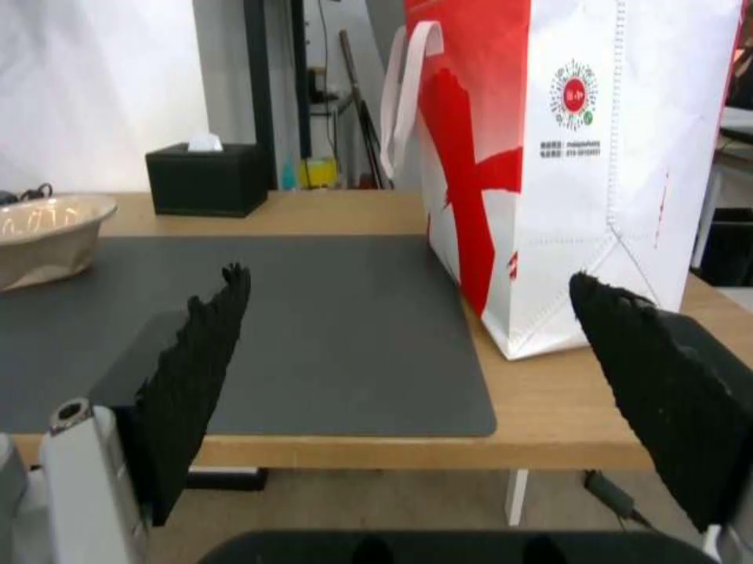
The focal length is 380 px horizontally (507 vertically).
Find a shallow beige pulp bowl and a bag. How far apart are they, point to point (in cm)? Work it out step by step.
Shallow beige pulp bowl: at (48, 236), depth ~ 48.6 cm
Bag: at (569, 118), depth ~ 34.3 cm
Offset across the image ~ 60.4 cm
Depth offset = 48.6 - 34.3 = 14.3 cm
Total distance = sqrt(offset across the image**2 + depth offset**2) = sqrt(60.4**2 + 14.3**2) = 62.1 cm
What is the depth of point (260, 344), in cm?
43.6
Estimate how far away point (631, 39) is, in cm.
33.7
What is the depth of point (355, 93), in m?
2.812
